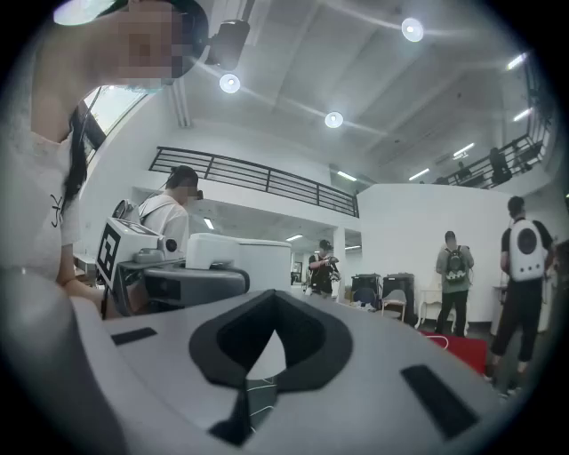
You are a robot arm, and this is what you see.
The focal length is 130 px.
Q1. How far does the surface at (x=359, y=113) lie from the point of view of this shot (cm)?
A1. ~281.8 cm.

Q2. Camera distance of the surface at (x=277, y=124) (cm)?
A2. ~320.3 cm.

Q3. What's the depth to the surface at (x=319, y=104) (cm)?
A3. ~266.6 cm.

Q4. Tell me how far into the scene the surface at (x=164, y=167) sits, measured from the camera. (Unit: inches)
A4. ~89.2 in.

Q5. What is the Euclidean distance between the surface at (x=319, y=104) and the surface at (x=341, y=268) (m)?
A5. ~4.276 m.

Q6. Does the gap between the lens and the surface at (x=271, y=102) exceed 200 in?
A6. No.

